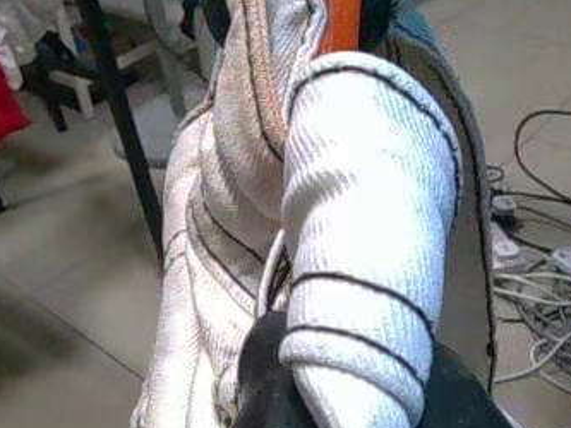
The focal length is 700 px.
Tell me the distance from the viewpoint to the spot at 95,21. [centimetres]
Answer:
The spot at 95,21 sits about 98.1 cm away.
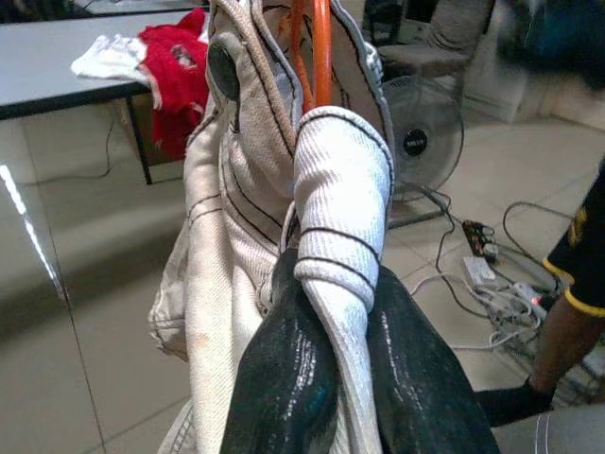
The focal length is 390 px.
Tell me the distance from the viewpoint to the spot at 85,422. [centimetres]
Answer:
The spot at 85,422 sits about 85.5 cm away.
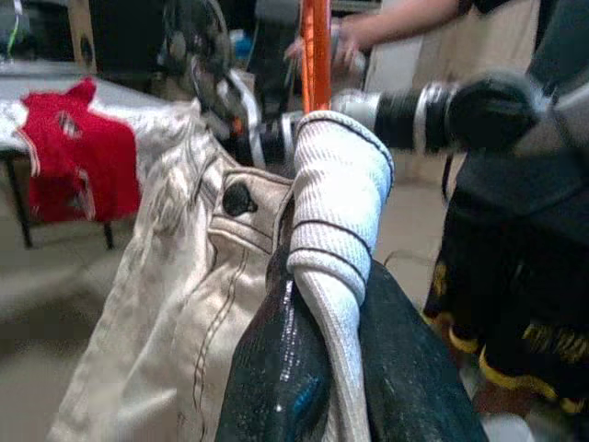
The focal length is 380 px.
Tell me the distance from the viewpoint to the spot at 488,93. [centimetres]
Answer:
The spot at 488,93 sits about 31.5 cm away.
